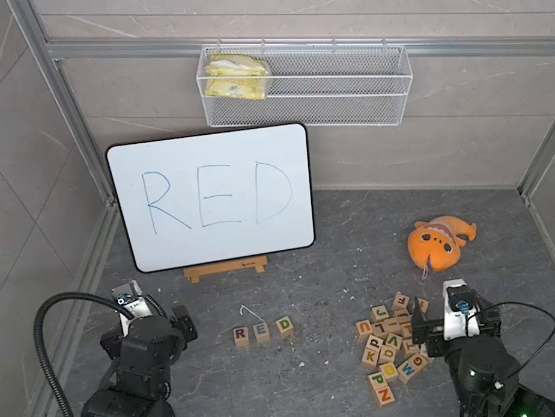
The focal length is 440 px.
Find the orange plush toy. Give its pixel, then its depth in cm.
(436, 245), 100.9 cm
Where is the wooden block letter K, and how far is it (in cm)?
(370, 359), 89.0 cm
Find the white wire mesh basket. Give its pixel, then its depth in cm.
(369, 92), 90.1 cm
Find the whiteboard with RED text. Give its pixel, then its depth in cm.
(185, 201), 94.6 cm
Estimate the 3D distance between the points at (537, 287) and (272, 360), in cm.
64.9
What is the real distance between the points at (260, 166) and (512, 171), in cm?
74.6
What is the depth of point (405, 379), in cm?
87.7
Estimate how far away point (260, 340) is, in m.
0.94
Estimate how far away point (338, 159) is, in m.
1.19
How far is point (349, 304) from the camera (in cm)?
100.8
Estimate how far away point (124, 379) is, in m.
0.58
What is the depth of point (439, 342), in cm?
69.8
